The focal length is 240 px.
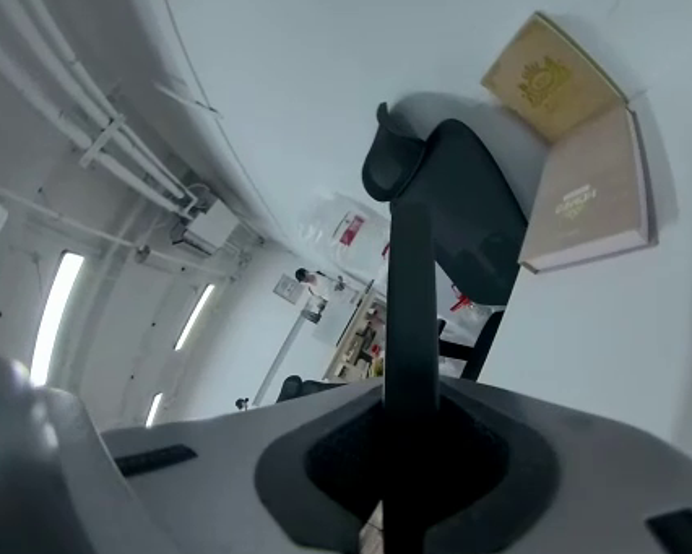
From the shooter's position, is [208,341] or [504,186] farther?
[208,341]

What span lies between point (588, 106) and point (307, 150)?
106.8 cm

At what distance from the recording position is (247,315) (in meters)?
5.632

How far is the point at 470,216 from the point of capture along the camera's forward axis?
572 millimetres

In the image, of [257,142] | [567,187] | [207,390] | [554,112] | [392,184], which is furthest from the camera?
[207,390]

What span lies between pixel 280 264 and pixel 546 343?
5.811 meters

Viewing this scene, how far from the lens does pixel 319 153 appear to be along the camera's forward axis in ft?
3.423

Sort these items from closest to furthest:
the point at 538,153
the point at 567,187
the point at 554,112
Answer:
the point at 567,187
the point at 554,112
the point at 538,153

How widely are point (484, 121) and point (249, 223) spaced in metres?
4.883

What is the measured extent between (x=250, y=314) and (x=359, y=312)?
13.157 feet

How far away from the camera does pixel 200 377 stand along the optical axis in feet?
17.771

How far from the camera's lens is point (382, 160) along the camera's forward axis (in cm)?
68.9

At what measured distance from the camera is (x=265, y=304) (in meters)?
5.693

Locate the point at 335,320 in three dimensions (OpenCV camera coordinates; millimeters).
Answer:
(-110, 435, 2489)

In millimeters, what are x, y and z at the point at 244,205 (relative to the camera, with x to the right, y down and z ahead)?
(-1594, -1069, 3760)

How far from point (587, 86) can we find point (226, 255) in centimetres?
538.7

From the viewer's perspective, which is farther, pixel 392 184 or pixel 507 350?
pixel 392 184

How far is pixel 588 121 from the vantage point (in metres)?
0.235

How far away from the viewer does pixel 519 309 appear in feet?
0.982

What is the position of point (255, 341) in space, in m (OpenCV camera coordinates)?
(-2.065, 1.458, 5.636)

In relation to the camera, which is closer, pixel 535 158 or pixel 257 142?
pixel 535 158

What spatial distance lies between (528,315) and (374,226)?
3.574ft

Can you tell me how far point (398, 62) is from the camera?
1.425 ft
